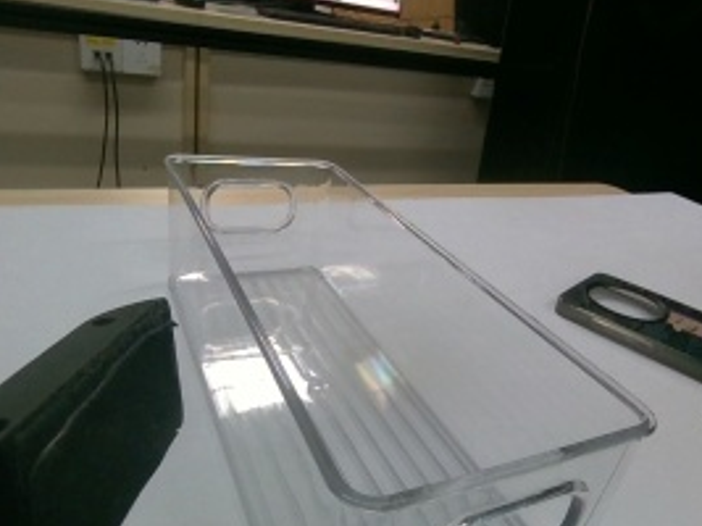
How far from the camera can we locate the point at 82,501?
67 millimetres

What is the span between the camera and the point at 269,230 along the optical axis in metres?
0.355

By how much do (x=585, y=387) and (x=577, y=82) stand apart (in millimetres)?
1576

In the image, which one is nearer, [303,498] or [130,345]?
[130,345]

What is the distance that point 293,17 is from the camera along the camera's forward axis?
69.30 inches

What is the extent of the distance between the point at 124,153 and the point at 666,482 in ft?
4.880

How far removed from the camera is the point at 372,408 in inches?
10.21

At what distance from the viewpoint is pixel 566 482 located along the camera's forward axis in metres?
0.147

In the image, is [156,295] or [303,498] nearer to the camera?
[303,498]

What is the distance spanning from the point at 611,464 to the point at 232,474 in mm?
137

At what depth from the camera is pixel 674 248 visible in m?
0.524

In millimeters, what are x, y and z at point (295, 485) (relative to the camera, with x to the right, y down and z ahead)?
(-14, 58, 147)

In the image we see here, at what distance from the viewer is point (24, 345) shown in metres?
0.278

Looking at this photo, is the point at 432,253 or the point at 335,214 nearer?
the point at 432,253

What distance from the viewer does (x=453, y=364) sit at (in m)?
0.247

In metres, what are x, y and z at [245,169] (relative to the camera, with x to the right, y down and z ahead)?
(-0.060, -0.054, 0.337)

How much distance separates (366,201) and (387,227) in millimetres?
27
